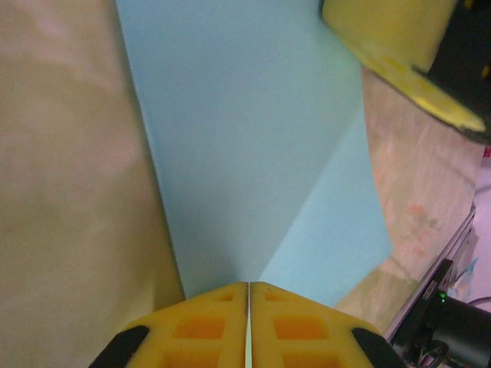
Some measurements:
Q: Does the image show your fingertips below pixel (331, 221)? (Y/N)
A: Y.
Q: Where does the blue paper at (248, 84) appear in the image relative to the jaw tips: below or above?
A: Above.
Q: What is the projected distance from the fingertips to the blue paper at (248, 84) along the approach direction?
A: About 1.5 cm.
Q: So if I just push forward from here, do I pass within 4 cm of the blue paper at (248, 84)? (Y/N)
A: N.
